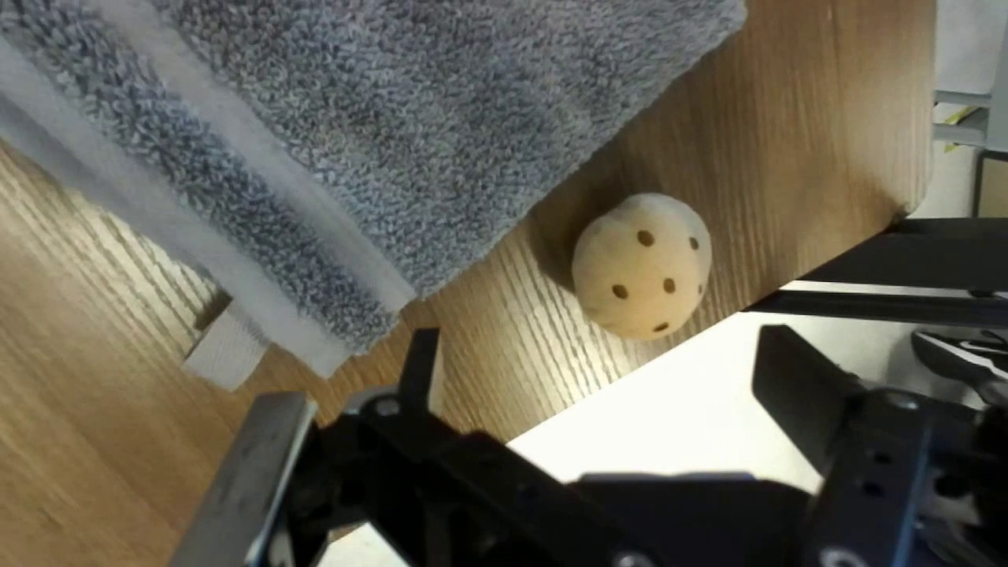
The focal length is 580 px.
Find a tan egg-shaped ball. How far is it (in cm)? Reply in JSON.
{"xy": [642, 253], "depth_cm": 19.0}
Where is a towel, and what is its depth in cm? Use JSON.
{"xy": [324, 140], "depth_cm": 15.4}
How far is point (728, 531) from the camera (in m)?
0.084
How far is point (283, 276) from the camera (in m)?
0.156
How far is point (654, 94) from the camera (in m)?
0.184
